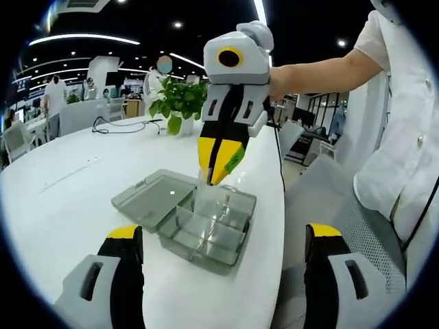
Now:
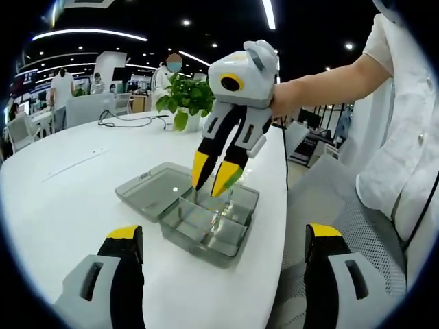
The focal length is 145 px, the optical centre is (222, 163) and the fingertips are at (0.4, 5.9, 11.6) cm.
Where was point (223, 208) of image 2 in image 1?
[220, 214]
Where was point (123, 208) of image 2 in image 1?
[120, 218]
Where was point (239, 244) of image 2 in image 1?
[238, 250]
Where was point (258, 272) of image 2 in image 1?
[258, 278]
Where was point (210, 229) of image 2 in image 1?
[209, 236]
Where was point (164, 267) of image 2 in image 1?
[164, 276]
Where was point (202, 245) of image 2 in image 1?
[200, 254]
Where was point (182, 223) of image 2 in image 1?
[179, 232]
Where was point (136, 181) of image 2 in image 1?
[131, 191]
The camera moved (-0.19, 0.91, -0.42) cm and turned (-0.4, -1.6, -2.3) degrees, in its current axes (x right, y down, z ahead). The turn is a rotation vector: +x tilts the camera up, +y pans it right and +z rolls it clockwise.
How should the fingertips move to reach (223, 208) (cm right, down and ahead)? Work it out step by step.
In image 1: (220, 214)
Lens distortion: small
Without the rotation = (220, 214) rotated by (0.4, 1.6, 2.3) degrees = (222, 213)
Shift in y = 213 - 208 = 5 px, too small to triangulate
Depth by eye ~ 28.4 cm
Right of the camera ~ 0.1 cm
Down from the camera ~ 9.0 cm
From the fingertips = (right, down, depth) - fingertips = (0.1, 9.0, 28.4) - (0.4, 5.9, 11.6) = (-0.3, 3.1, 16.8) cm
Between the fingers? no
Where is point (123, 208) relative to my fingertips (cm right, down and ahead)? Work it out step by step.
In image 1: (120, 218)
Lens distortion: too large to triangulate
Depth by eye ~ 21.6 cm
Right of the camera ~ -18.5 cm
Down from the camera ~ 8.3 cm
From the fingertips = (right, down, depth) - fingertips = (-18.5, 8.3, 21.6) - (0.4, 5.9, 11.6) = (-18.9, 2.4, 10.0) cm
Between the fingers? no
